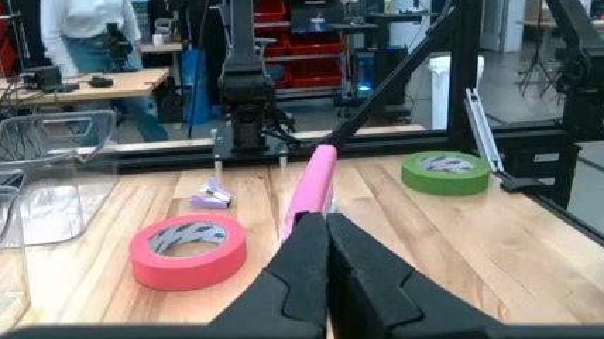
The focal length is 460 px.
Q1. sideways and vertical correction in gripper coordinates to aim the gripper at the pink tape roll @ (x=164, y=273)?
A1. 12.6 cm left / 19.4 cm down

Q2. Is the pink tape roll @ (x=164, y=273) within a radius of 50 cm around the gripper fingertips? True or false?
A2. true

